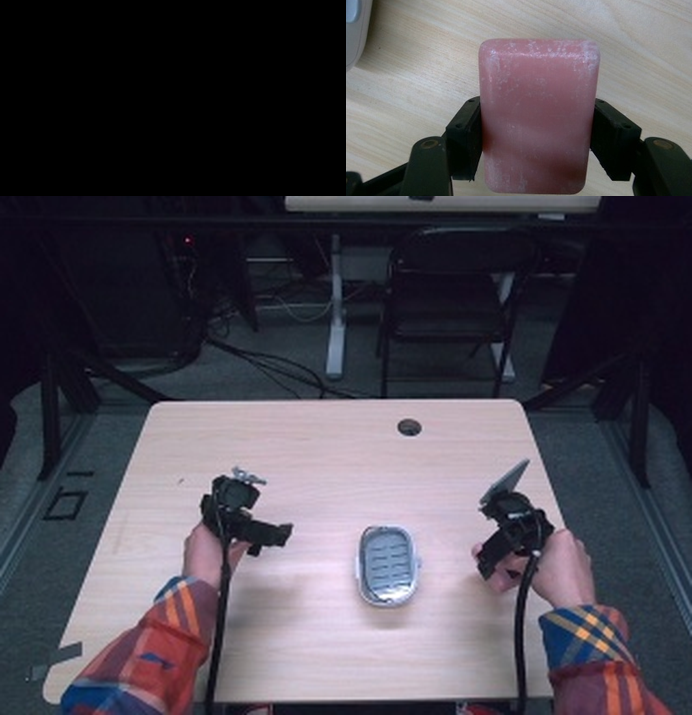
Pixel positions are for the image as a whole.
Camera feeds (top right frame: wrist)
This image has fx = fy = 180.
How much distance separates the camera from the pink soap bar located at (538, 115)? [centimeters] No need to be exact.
8 centimeters
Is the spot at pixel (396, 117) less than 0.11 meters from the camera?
No
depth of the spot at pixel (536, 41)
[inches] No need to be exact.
3 inches
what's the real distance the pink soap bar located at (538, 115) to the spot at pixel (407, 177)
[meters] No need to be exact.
0.05 meters
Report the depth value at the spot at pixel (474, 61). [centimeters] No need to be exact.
15 centimeters
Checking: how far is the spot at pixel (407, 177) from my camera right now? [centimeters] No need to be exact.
5 centimeters
